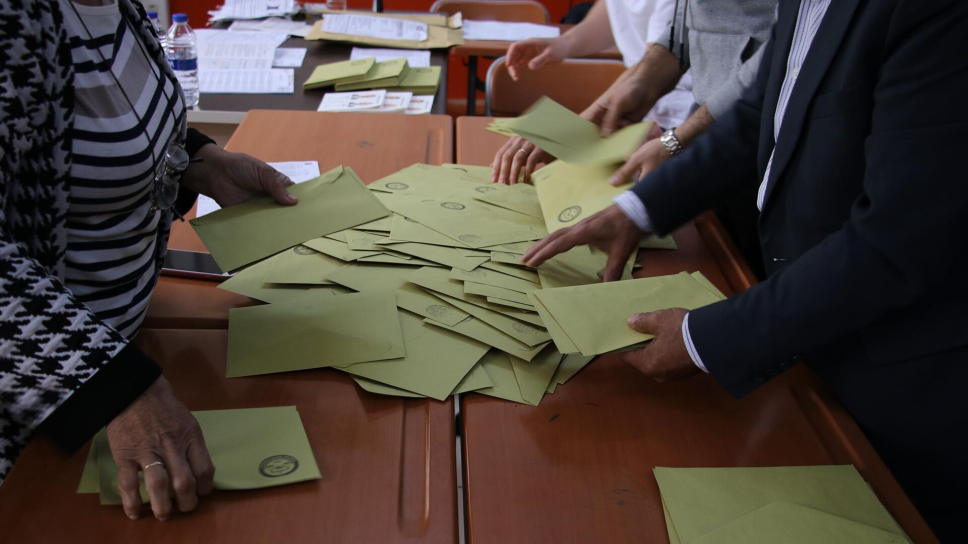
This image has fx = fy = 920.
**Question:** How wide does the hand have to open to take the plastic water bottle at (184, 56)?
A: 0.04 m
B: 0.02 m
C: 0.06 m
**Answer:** C

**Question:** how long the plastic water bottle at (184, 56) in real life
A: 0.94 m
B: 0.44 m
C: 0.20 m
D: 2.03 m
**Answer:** C

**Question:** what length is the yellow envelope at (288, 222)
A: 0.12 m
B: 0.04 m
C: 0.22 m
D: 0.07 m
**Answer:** C

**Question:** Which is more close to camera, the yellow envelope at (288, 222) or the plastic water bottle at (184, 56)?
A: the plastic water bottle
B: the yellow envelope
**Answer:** B

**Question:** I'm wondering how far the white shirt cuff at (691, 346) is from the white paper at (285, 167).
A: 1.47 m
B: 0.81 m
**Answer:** B

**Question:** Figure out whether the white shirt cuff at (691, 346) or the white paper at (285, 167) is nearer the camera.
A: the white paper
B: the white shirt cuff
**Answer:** B

